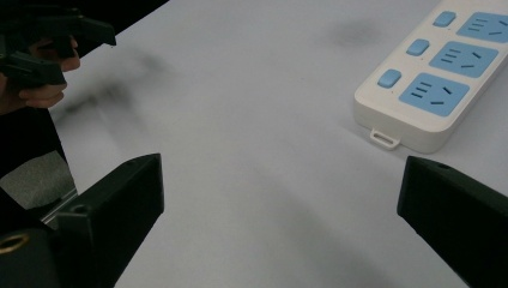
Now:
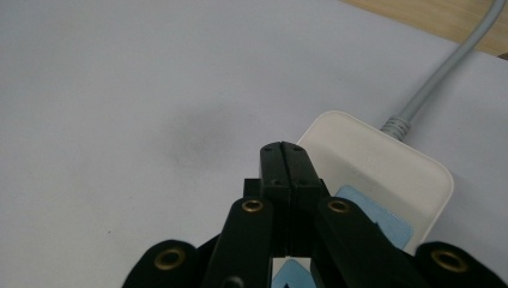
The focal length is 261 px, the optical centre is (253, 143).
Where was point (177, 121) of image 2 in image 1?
[335, 28]
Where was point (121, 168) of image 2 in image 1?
[300, 53]
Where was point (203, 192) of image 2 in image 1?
[365, 53]
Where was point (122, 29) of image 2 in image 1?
out of view
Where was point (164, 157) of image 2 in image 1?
[331, 44]
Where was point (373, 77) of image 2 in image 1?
out of view
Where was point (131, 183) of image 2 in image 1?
[310, 57]
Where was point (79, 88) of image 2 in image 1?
[253, 25]
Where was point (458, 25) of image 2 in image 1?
out of view
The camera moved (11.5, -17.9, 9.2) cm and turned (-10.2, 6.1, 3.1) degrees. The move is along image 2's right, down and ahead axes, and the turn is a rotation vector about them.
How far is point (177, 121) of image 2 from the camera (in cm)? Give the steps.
In image 1: (335, 28)
Lens distortion: small
With the camera's turn undone = (335, 28) rotated by (10.2, -6.1, -3.1) degrees = (304, -33)
Shift in y = -33 - 121 = -154 px
Pixels from centre = -33 - 143 = -176 px
Depth = (focal length * move down - pixels from centre * move ahead) / shift = (261 * (-17.9) - (-176) * 9.2) / (-154) = (-4671.9 - (-1619.2)) / (-154) = -3052.7 / (-154) = 19.8 cm
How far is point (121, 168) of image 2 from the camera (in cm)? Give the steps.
In image 1: (300, 53)
Lens distortion: small
With the camera's turn undone = (300, 53) rotated by (10.2, -6.1, -3.1) degrees = (268, -3)
Shift in y = -3 - 168 = -171 px
Pixels from centre = -3 - 143 = -146 px
Depth = (focal length * move down - pixels from centre * move ahead) / shift = (261 * (-17.9) - (-146) * 9.2) / (-171) = (-4671.9 - (-1343.2)) / (-171) = -3328.7 / (-171) = 19.5 cm
